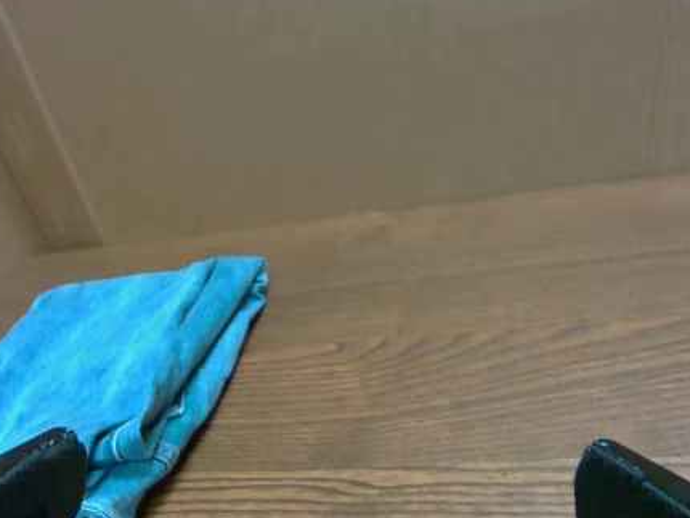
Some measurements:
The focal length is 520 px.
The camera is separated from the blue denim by 0.377 m.
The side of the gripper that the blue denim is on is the left.
